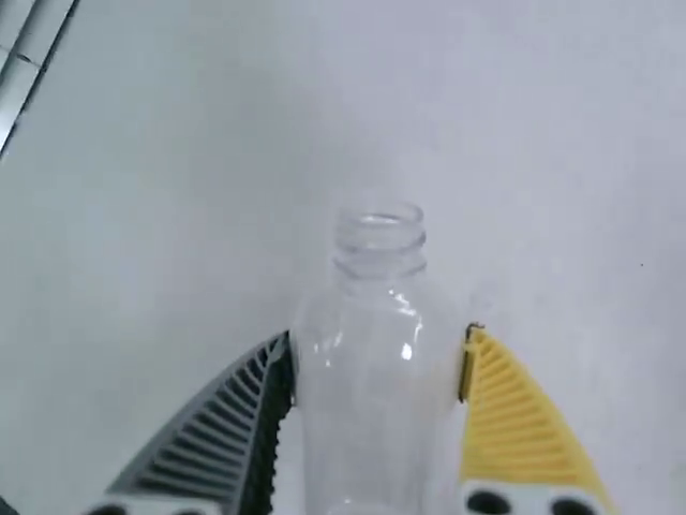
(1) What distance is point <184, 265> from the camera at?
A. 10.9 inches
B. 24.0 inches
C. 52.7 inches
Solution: A.
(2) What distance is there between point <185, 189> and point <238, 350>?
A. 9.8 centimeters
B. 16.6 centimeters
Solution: A.
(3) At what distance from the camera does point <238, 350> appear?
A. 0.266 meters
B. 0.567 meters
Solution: A.
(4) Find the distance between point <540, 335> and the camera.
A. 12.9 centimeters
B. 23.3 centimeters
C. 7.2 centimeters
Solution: B.
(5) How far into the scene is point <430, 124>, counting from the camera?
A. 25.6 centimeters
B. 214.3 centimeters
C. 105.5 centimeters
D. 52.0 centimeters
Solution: A.
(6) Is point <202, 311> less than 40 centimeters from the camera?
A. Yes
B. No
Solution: A.
